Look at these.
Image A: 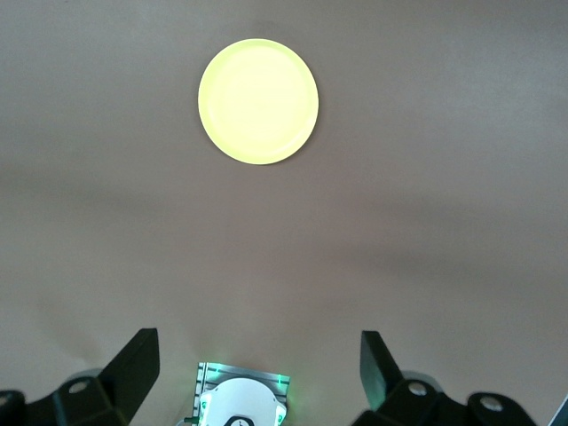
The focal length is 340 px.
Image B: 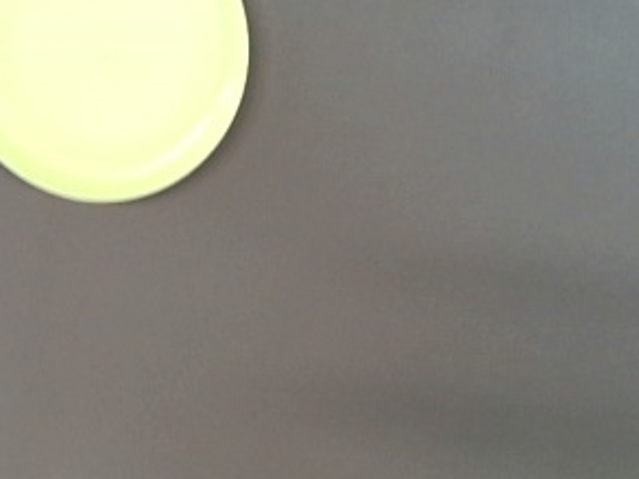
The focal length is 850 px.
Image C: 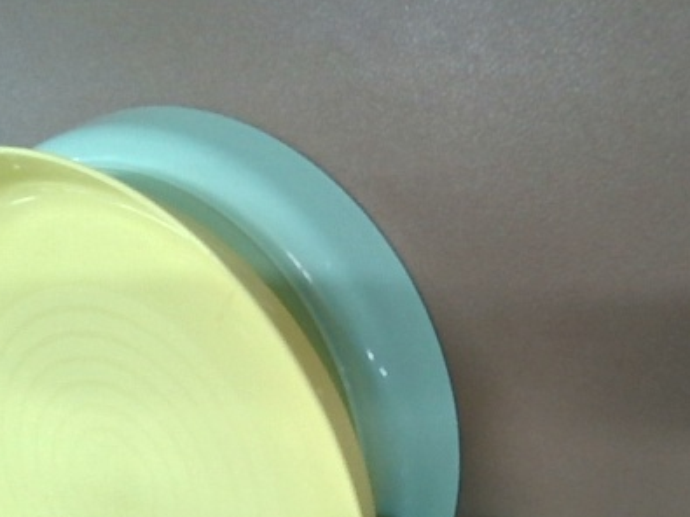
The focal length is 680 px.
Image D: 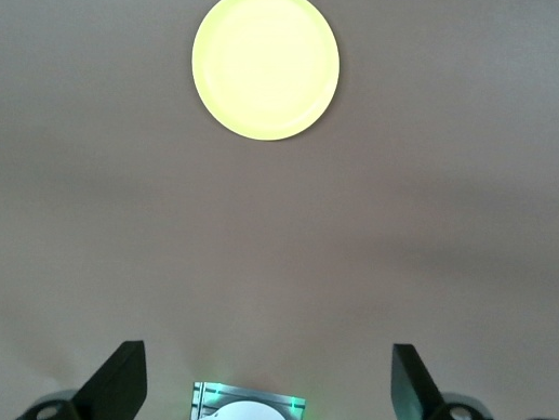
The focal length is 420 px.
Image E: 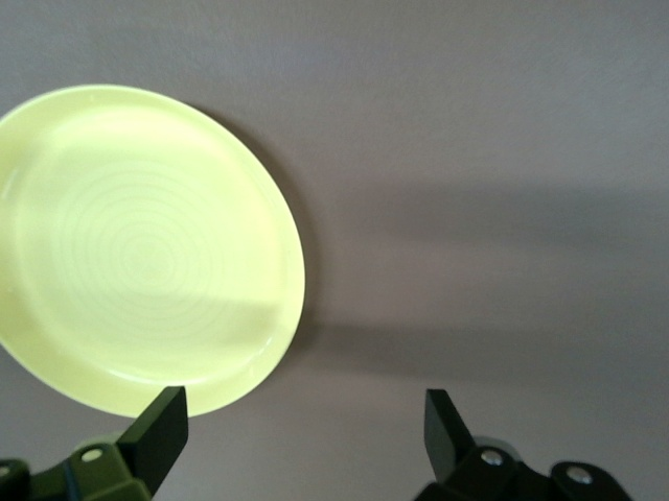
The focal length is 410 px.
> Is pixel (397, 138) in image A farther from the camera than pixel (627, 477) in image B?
No.
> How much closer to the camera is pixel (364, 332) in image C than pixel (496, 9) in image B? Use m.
0.388 m.
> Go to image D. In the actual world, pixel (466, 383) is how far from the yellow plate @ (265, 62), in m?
~0.601 m.
